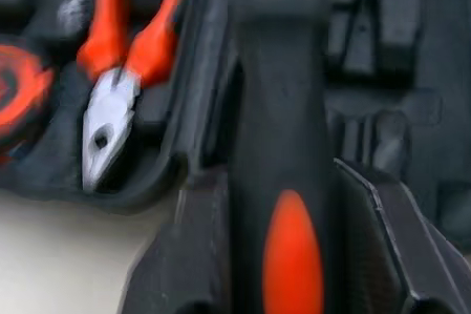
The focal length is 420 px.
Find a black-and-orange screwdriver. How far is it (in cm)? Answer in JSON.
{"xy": [282, 260], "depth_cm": 7.3}
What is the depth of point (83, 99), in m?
0.186
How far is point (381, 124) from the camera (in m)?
0.184
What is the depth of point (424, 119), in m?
0.193
